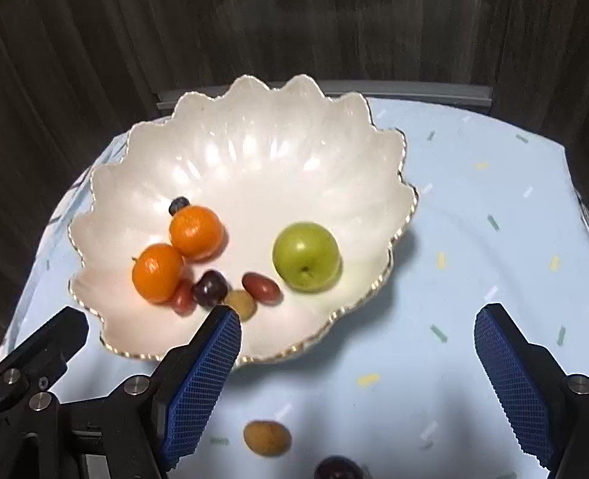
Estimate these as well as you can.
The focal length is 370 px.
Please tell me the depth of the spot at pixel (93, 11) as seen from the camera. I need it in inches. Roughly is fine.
I'd estimate 19 in.
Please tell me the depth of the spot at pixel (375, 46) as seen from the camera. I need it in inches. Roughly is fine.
I'd estimate 18 in.
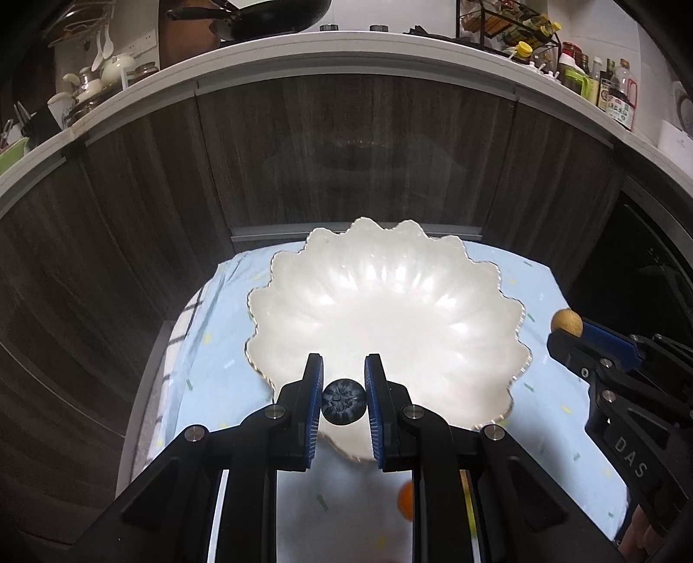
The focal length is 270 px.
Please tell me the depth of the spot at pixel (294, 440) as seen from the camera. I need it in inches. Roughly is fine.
I'd estimate 3 in.
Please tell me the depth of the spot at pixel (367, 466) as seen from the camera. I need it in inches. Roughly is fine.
I'd estimate 8 in.
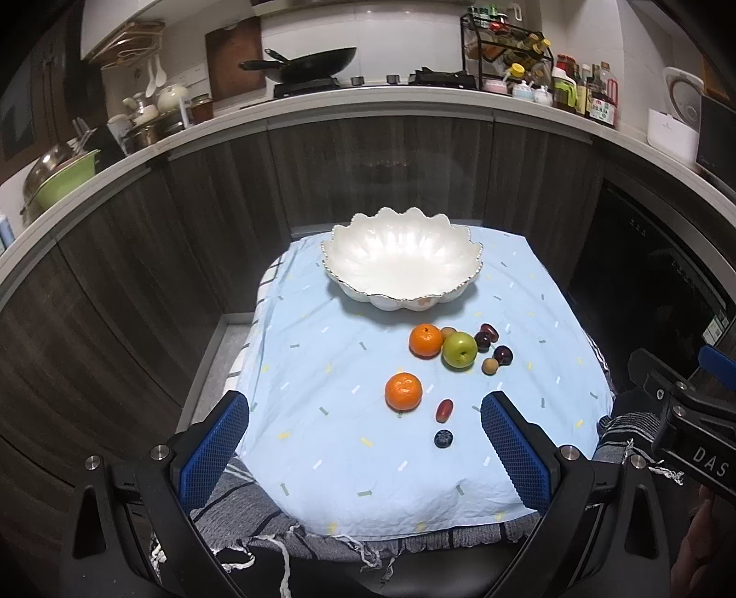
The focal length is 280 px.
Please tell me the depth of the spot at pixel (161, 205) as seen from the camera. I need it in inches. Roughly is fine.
I'd estimate 26 in.
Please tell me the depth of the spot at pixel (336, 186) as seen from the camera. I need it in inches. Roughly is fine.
I'd estimate 28 in.
